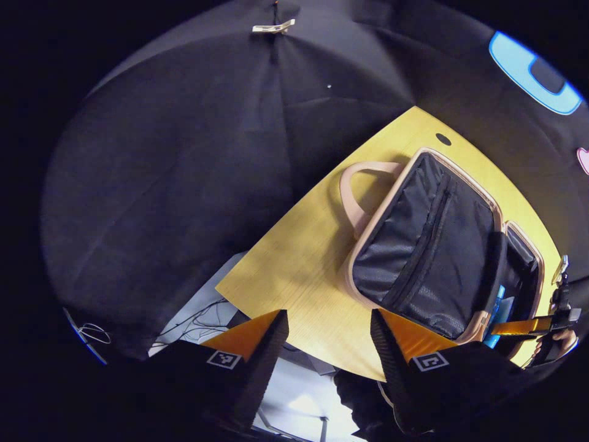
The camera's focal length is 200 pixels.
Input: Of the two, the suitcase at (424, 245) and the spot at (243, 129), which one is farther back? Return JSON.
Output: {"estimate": "spot at (243, 129)"}
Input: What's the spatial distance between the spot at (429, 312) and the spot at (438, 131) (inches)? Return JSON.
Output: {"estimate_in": 21.2}
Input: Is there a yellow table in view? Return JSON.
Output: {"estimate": true}
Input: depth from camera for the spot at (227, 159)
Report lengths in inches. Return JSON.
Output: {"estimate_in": 16.1}
